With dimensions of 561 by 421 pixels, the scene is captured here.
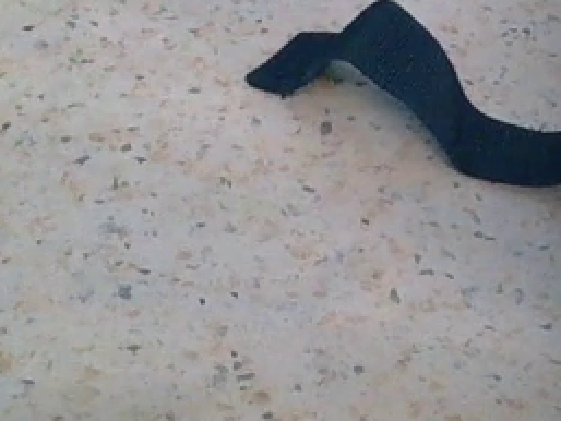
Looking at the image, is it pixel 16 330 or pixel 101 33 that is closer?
pixel 16 330

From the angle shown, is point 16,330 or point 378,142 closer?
point 16,330

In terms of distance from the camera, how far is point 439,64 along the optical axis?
0.23 meters

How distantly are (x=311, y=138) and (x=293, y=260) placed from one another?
41 millimetres

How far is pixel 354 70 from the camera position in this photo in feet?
0.81

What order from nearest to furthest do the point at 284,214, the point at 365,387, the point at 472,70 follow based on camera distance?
the point at 365,387
the point at 284,214
the point at 472,70

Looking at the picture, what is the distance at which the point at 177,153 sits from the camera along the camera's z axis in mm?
227

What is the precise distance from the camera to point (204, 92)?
24.2 centimetres

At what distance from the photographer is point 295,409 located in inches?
6.97

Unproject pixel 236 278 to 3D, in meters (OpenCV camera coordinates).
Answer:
(-0.009, 0.016, 0.200)

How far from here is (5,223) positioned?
0.699ft

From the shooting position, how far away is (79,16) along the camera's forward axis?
0.872 ft

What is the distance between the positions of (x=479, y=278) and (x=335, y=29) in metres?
0.10

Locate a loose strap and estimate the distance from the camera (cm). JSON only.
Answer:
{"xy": [492, 138], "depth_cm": 22.4}

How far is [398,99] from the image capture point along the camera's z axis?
23.8 centimetres

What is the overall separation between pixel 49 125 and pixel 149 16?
52 millimetres

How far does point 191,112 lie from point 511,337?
0.11m

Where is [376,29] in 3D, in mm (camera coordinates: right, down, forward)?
(26, -49, 232)
